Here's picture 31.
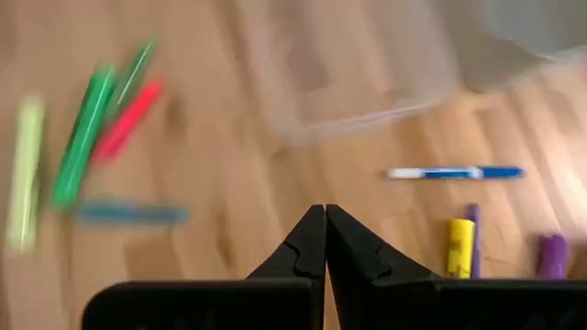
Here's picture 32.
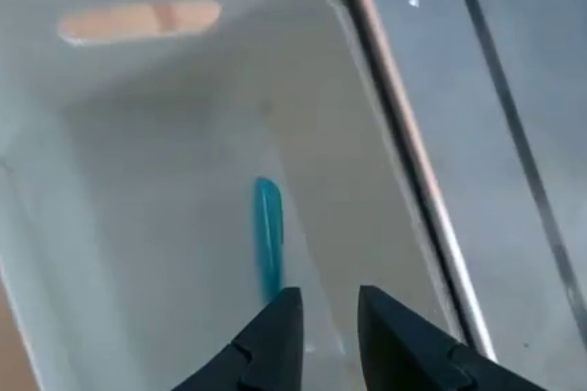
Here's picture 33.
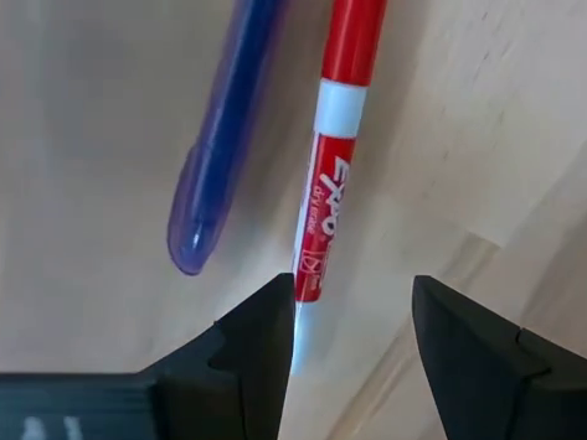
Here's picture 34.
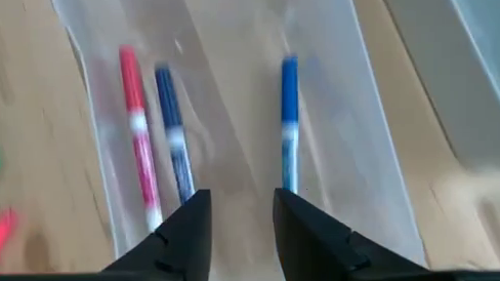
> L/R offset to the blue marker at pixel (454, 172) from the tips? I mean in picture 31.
The off-center distance of the blue marker at pixel (454, 172) from the gripper centerline is 137 mm right.
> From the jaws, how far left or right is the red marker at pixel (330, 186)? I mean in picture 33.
Taken left-right from the claw, the red marker at pixel (330, 186) is located 9 mm left.
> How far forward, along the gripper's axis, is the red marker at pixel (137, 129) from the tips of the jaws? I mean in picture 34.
The approach depth from the fingertips to the red marker at pixel (137, 129) is about 108 mm.
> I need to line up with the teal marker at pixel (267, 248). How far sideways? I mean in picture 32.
The horizontal offset in the image from the tool tip to the teal marker at pixel (267, 248) is 24 mm left.
